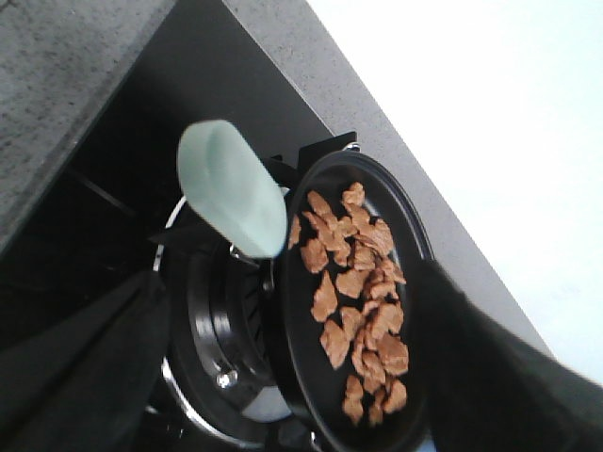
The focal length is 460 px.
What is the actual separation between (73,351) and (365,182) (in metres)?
0.243

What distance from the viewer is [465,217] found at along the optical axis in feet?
2.093

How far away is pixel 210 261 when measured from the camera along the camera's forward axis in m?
0.264

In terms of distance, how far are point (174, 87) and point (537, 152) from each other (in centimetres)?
39.8

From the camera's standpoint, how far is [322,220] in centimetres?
26.5

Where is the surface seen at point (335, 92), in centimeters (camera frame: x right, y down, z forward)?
(3.2, -10.8, 44.4)

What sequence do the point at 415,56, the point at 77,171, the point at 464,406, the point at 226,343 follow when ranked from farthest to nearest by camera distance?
the point at 415,56 → the point at 226,343 → the point at 77,171 → the point at 464,406

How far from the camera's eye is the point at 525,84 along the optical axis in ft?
1.443

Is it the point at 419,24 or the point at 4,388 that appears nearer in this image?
the point at 4,388

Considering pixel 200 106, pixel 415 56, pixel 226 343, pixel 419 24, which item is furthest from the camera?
pixel 415 56

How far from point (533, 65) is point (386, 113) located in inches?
6.01

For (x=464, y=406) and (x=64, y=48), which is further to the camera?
(x=64, y=48)

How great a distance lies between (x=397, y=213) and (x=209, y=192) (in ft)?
0.671

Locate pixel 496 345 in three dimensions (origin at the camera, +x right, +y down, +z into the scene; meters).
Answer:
(0.034, 0.024, 0.081)

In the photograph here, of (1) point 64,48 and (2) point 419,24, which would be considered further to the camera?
(2) point 419,24

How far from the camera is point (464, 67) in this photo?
0.443m

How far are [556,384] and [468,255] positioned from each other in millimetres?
607

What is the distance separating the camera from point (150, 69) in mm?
275

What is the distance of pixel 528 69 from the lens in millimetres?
426

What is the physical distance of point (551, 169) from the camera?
0.520 m

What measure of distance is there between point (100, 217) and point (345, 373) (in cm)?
15.3

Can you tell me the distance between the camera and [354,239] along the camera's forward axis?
28.6 cm

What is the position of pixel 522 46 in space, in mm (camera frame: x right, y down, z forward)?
(193, -139, 410)
